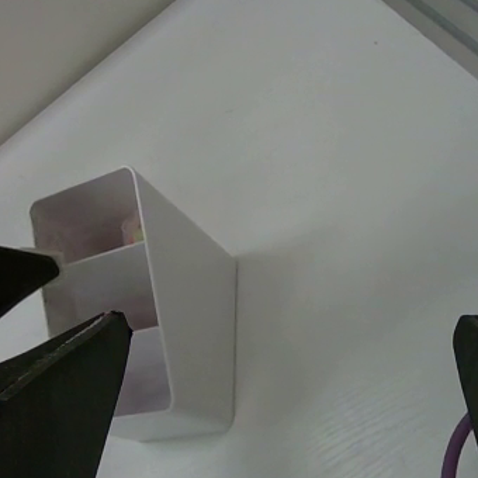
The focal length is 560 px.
camera range to the white plastic box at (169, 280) = 35.8 centimetres
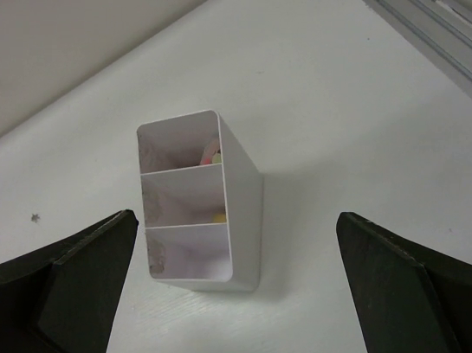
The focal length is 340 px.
camera range to the white three-compartment box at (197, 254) = 39.9 centimetres
